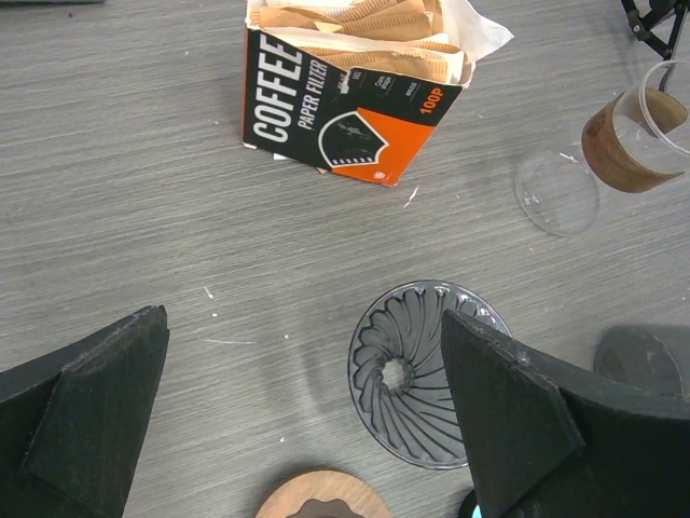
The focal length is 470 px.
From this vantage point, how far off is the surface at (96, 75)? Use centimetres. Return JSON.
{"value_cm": 37.2}
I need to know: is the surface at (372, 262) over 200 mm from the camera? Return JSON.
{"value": true}
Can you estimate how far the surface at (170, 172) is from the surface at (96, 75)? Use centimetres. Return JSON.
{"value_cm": 10.8}
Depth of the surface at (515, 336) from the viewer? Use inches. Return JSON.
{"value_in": 15.3}
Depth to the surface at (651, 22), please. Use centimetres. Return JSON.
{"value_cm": 49.0}
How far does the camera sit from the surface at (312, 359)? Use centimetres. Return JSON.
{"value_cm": 34.7}
